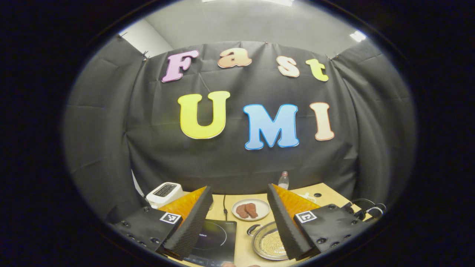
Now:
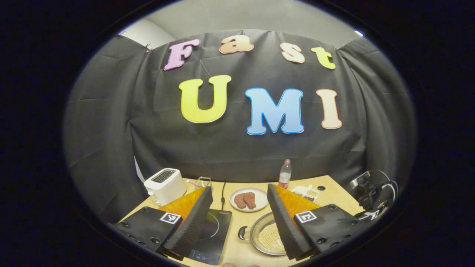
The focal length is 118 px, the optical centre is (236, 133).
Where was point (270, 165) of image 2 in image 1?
[268, 177]
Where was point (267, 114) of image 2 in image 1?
[264, 130]
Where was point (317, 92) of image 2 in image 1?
[311, 105]
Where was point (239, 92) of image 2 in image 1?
[237, 108]
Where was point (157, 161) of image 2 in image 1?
[156, 175]
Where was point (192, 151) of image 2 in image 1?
[191, 166]
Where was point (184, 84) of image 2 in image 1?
[183, 98]
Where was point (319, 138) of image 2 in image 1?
[313, 149]
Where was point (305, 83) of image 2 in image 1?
[299, 98]
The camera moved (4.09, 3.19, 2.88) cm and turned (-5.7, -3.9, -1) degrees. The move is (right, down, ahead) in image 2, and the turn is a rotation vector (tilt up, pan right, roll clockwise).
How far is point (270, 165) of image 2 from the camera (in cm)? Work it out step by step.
In image 1: (268, 177)
Lens distortion: too large to triangulate
Depth ~ 72.7 cm
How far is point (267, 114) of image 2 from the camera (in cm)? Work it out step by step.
In image 1: (264, 130)
Lens distortion: small
Corrected for the turn = (264, 130) rotated by (5.7, 3.9, 1) degrees = (273, 119)
Parallax in x = 273 - 267 = 6 px, too small to triangulate
Depth ~ 65.4 cm
